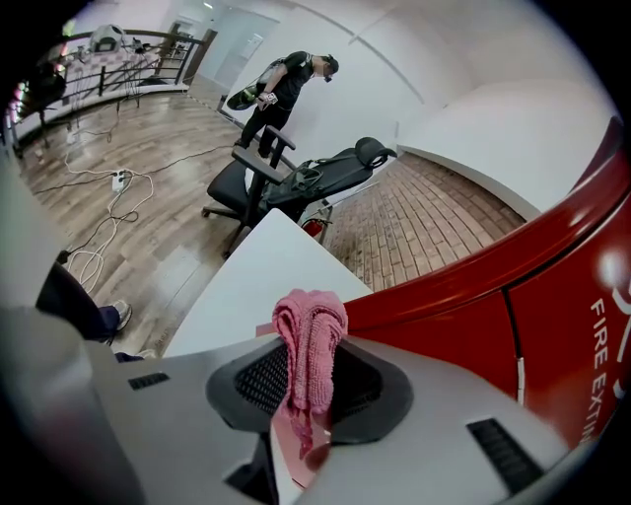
Question: depth from camera for the cloth @ (x=309, y=339)
I need it in cm. Roughly is fine. Return JSON.
Answer: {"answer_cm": 8}

Question: depth from camera for pixel (x=398, y=129)
I need it in cm. Roughly is fine. Return JSON.
Answer: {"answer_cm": 151}

Question: depth from camera for pixel (x=343, y=143)
I need it in cm. Roughly is fine. Return JSON.
Answer: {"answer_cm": 184}

Question: depth from camera for pixel (x=406, y=252)
I need it in cm. Roughly is fine. Return JSON.
Answer: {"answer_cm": 72}

Question: depth from camera for pixel (x=300, y=134)
I need it in cm. Roughly is fine. Return JSON.
Answer: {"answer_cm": 187}

Question: depth from camera for pixel (x=314, y=346)
I need it in cm. Roughly is fine. Return JSON.
Answer: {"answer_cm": 8}

Question: From the camera's point of view, which is nearer: pixel (x=236, y=256) or pixel (x=347, y=124)? Return JSON.
Answer: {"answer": "pixel (x=236, y=256)"}

